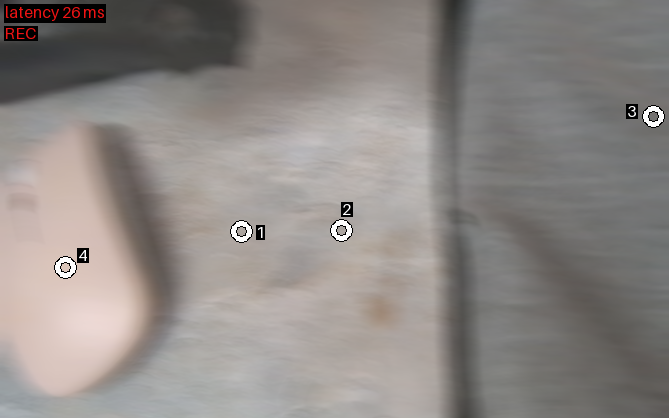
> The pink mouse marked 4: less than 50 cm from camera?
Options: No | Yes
Yes
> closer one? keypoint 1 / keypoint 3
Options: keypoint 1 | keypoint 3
keypoint 3
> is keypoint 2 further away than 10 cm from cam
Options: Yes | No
Yes
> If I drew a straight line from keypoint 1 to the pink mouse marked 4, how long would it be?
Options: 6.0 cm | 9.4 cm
6.0 cm
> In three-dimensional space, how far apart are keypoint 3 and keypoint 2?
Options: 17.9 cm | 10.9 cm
10.9 cm
